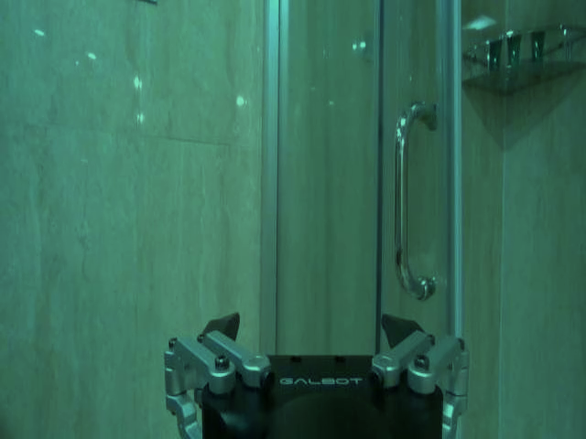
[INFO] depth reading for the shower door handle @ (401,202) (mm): 307
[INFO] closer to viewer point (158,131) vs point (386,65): point (386,65)
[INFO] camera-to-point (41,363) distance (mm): 560
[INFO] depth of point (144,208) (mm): 618
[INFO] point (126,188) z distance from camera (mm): 604
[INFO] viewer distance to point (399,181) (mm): 308
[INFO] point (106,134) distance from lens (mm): 591
